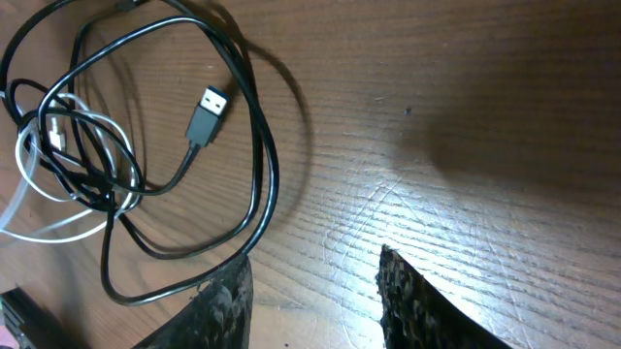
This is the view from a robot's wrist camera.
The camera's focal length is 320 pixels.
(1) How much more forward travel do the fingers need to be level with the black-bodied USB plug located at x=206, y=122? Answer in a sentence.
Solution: The forward offset of the black-bodied USB plug located at x=206, y=122 from the gripper's fingertips along the approach axis is 9.7 cm.
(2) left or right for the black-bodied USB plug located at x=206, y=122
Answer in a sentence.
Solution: Relative to the end effector, the black-bodied USB plug located at x=206, y=122 falls on the left.
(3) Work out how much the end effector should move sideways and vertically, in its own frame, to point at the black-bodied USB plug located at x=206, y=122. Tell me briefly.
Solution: Shift 5.7 cm to the left and 2.4 cm up.
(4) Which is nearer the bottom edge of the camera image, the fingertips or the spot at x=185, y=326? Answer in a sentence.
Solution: The spot at x=185, y=326 is closer to the bottom edge than the fingertips.
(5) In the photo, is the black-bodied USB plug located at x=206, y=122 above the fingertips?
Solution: Yes.
